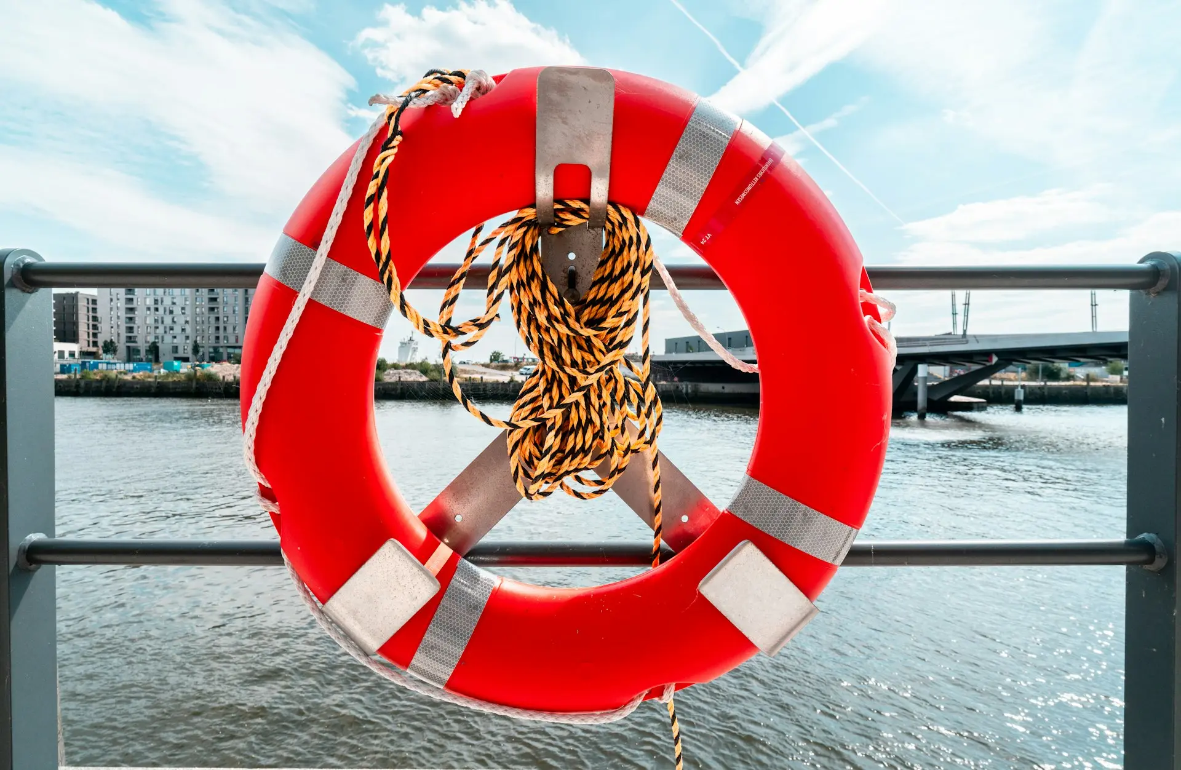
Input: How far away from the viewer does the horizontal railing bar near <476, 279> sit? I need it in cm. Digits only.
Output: 104.5
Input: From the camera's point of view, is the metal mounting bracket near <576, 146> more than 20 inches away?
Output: yes
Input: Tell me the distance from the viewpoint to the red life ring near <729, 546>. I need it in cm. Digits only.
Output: 96.3
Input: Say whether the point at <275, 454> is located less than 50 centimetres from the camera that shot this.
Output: no
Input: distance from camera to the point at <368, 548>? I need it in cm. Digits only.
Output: 91.4
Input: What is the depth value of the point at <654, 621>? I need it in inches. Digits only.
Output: 36.8
